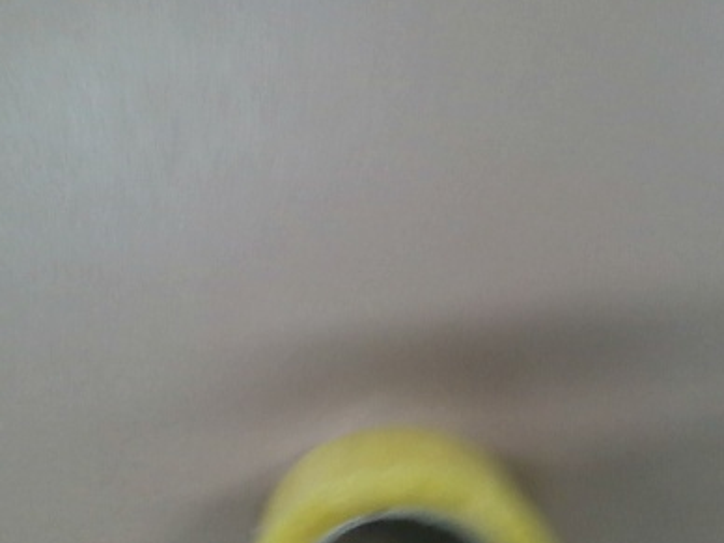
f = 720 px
**Question:** Give me the depth of the point at x=224, y=15.
**Answer:** around 27.7 cm

**Question:** What's the spatial distance between the point at x=224, y=15 and the point at x=458, y=389?
**Answer:** around 16.7 cm

**Question:** Quick check: how far is the point at x=167, y=538 from the point at x=40, y=120?
**Answer:** around 17.2 cm

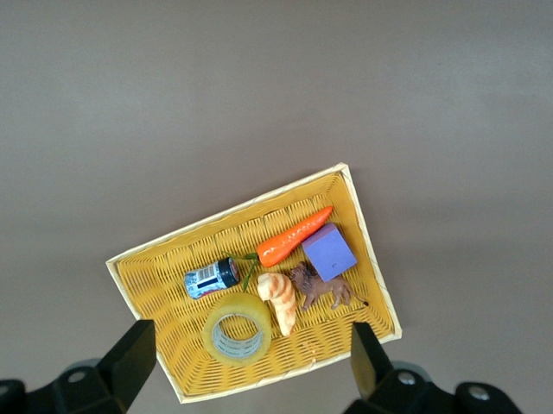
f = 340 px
**Question:** Give me the depth of the point at x=300, y=104.
**Answer:** around 51.5 cm

**Question:** What's the spatial distance between the point at x=300, y=104 and the point at x=29, y=276?
**Answer:** around 54.8 cm

**Question:** Quick check: how far is the point at x=449, y=263 from the point at x=401, y=106?
**Answer:** around 27.2 cm

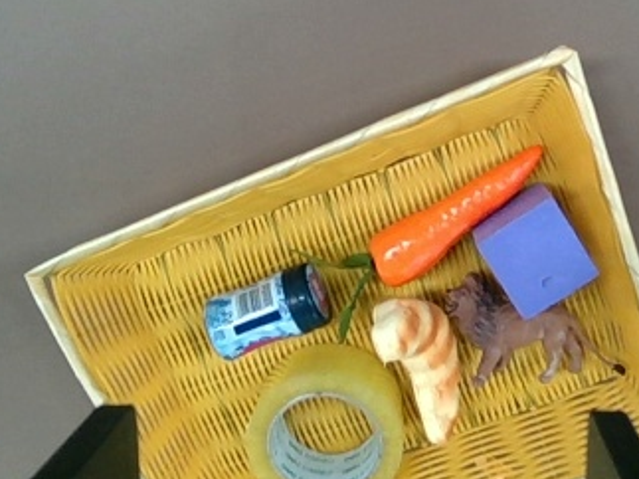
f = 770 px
**Question:** Give me the depth of the point at x=173, y=101.
**Answer:** around 55.6 cm

**Question:** What's the spatial distance between the point at x=446, y=398 and the point at x=483, y=169?
**Answer:** around 16.5 cm

**Question:** Quick check: how far is the point at x=173, y=101 from the point at x=109, y=299?
**Answer:** around 15.0 cm

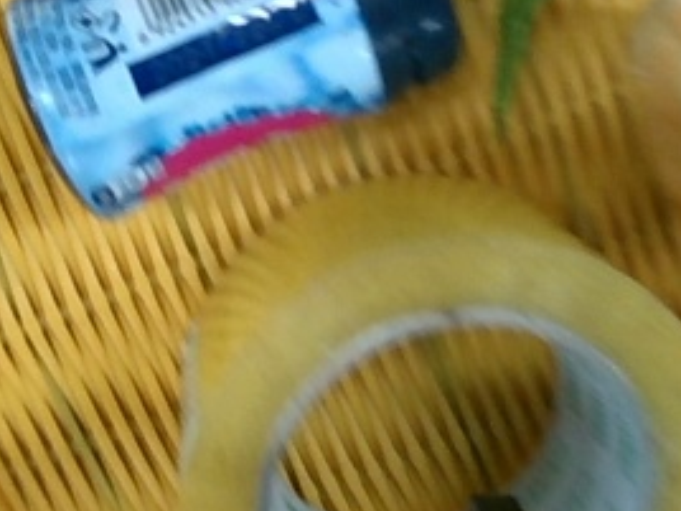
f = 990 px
**Question:** Give me the depth of the point at x=36, y=59.
**Answer:** around 17.1 cm

**Question:** What's the spatial distance between the point at x=36, y=59 and the point at x=278, y=448?
**Answer:** around 8.9 cm

**Question:** Quick check: how far is the point at x=85, y=186 from the point at x=232, y=359?
**Answer:** around 4.4 cm

